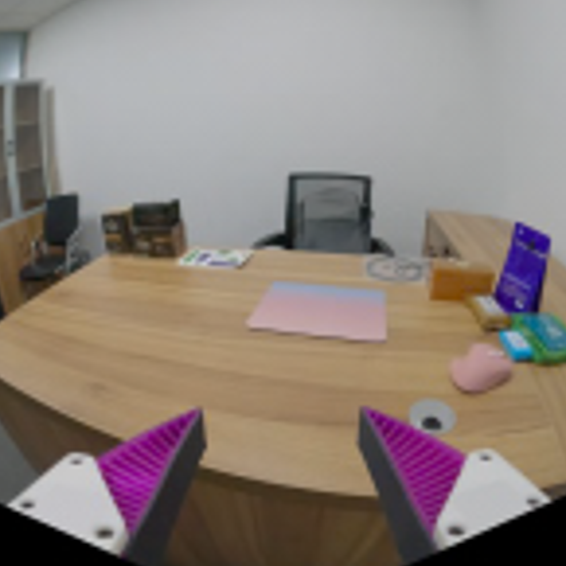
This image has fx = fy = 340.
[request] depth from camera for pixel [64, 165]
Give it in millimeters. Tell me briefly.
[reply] Pixel [64, 165] sits 2285 millimeters from the camera.
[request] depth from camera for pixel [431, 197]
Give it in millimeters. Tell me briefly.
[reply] Pixel [431, 197] sits 1881 millimeters from the camera.
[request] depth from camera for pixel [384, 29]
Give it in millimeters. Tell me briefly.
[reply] Pixel [384, 29] sits 1509 millimeters from the camera.
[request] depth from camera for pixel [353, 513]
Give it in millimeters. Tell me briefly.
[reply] Pixel [353, 513] sits 331 millimeters from the camera.
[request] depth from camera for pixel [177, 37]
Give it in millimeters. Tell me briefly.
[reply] Pixel [177, 37] sits 1729 millimeters from the camera.
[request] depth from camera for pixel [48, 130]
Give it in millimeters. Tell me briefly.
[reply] Pixel [48, 130] sits 2115 millimeters from the camera.
